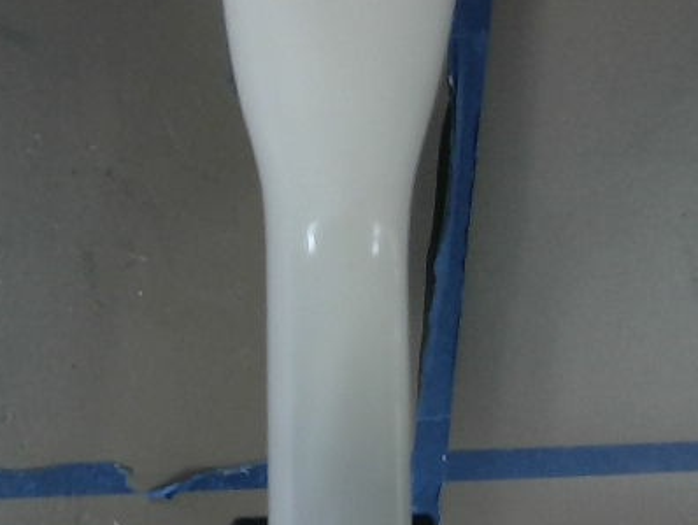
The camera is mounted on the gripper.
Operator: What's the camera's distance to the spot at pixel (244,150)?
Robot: 197 millimeters from the camera.
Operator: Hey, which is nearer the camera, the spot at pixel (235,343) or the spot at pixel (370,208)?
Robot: The spot at pixel (370,208) is closest.
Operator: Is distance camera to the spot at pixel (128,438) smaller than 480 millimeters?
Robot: yes
